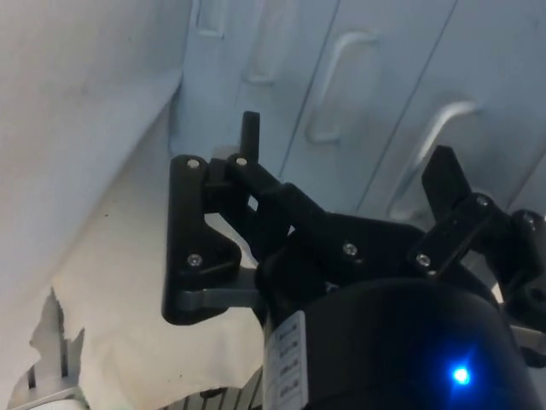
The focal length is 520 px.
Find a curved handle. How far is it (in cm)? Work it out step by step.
Pixel: (338, 98)
Endpoints: (325, 143), (361, 32)
Apparent size = √((361 − 325)² + (143 − 32)²) = 117 px
Real size ≈ 6.9 cm
Distance from the camera = focal length × real size ÷ apparent size = 520 × 6.9 ÷ 117 = 30.7 cm
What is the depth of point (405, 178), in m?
0.276
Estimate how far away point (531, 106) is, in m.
0.217
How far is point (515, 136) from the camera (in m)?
0.224
